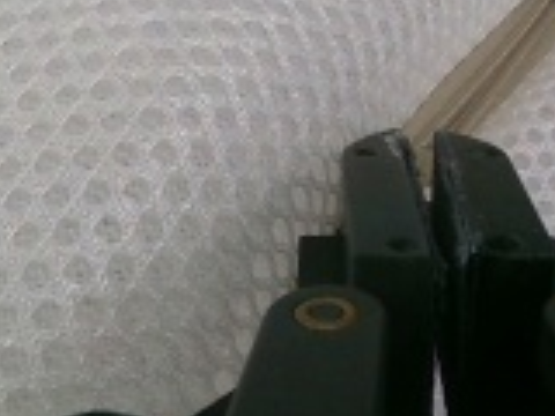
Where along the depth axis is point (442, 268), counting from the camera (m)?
0.082 meters or so.

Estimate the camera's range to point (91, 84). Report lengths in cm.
9.7 centimeters or so.

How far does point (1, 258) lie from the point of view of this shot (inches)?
About 3.6 inches.

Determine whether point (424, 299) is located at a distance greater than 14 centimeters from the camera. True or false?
False

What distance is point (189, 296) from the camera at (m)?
I'd estimate 0.101 meters.

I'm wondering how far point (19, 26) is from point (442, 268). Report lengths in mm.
Roughly 61 millimeters.

